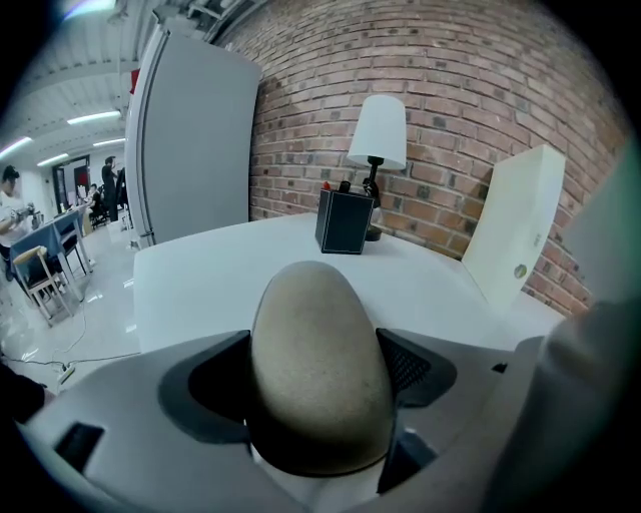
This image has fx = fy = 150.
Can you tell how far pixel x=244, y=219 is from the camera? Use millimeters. 798 mm
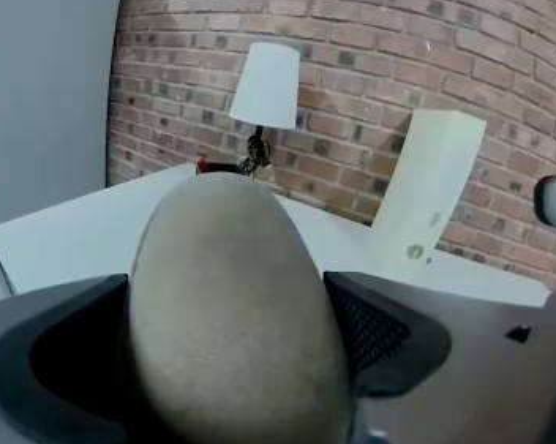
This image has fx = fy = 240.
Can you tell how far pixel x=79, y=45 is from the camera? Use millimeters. 452 mm
